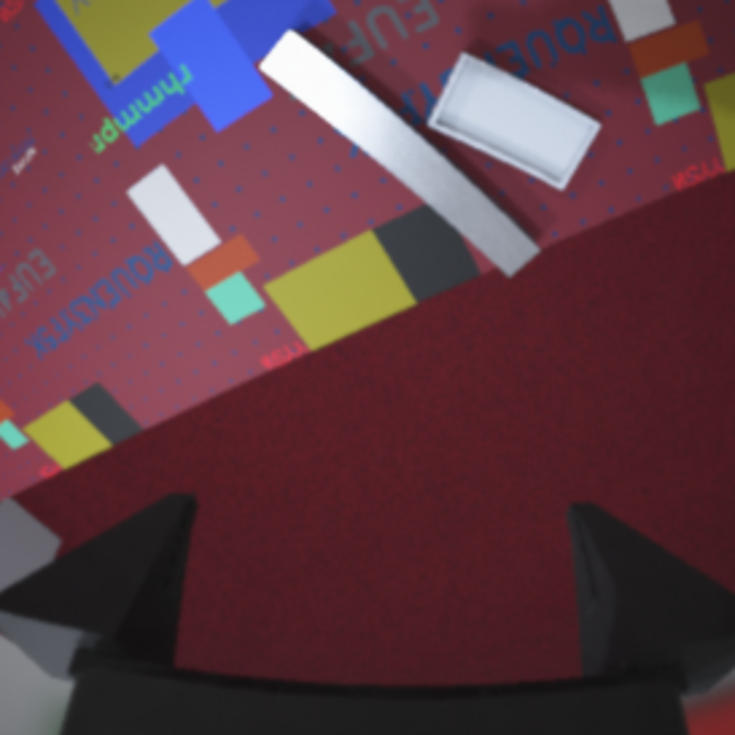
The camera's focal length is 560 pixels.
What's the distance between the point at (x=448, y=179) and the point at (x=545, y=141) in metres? 0.072 meters
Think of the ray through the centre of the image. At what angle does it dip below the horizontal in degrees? 52°
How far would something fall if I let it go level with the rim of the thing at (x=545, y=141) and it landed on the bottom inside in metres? 0.009 meters
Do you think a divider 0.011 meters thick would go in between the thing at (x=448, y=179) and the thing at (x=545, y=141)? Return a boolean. false
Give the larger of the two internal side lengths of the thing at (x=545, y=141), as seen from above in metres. 0.094 meters
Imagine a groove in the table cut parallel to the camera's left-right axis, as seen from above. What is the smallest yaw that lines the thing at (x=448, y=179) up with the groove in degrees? 41°
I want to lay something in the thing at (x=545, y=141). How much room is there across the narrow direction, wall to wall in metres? 0.047 meters
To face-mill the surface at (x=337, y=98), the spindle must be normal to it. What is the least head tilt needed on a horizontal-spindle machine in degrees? 90°
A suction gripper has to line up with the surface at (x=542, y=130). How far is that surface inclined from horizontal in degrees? 0°
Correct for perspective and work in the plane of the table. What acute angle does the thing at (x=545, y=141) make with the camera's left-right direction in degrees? 22°
